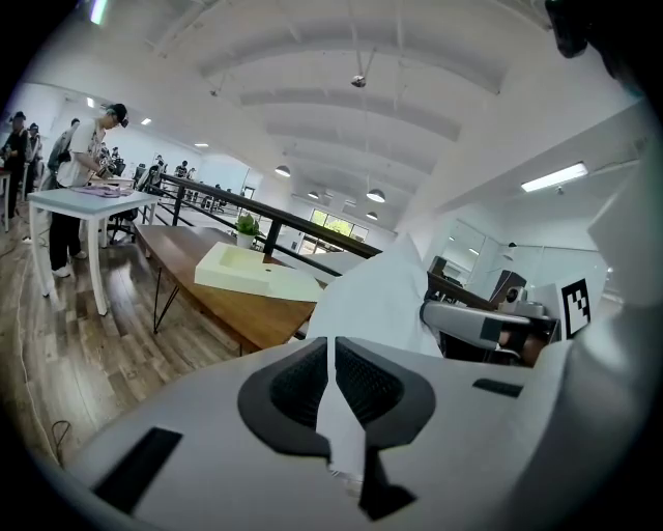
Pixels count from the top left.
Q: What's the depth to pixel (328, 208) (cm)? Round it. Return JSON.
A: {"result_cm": 610}
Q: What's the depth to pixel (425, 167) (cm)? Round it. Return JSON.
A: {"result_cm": 307}
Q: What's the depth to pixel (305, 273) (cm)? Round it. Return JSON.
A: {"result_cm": 88}
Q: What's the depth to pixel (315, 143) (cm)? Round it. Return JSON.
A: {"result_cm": 394}
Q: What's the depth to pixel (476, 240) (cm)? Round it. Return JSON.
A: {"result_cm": 272}
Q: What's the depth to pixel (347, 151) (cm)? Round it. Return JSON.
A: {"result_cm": 384}
